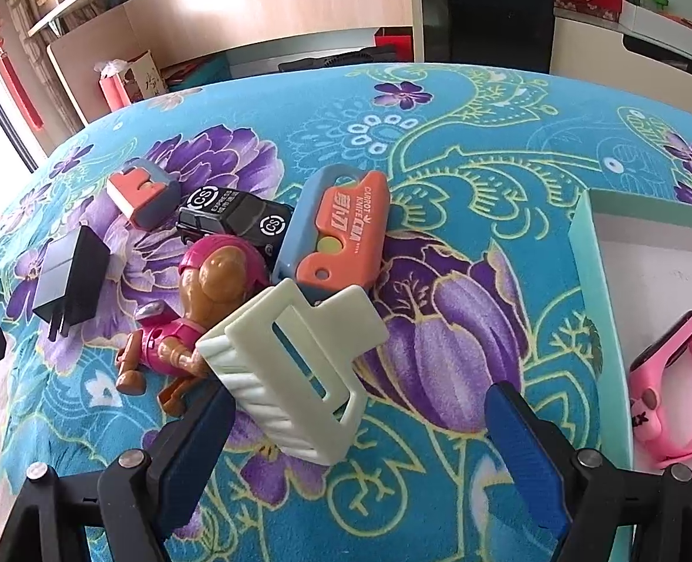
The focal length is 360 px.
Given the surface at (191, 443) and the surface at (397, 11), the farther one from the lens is the surface at (397, 11).
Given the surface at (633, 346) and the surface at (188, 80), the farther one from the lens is the surface at (188, 80).
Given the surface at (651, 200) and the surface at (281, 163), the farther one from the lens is the surface at (281, 163).
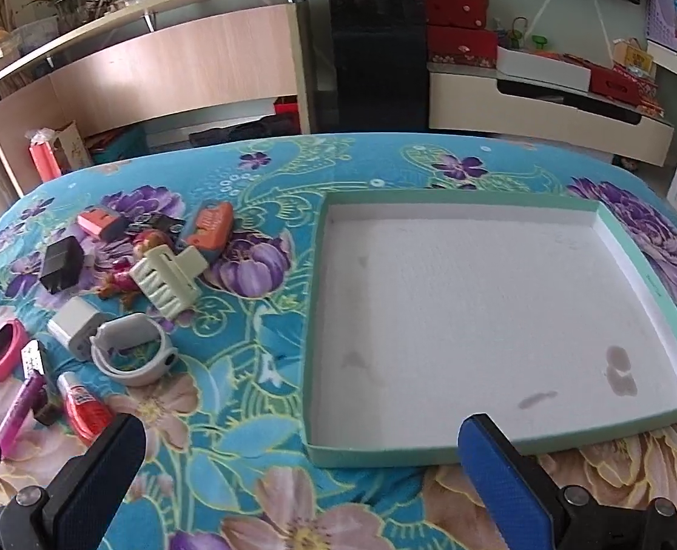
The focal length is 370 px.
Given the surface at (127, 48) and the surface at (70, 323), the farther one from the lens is the surface at (127, 48).
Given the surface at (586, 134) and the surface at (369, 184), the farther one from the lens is the surface at (586, 134).
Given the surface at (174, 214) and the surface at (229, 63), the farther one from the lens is the surface at (229, 63).
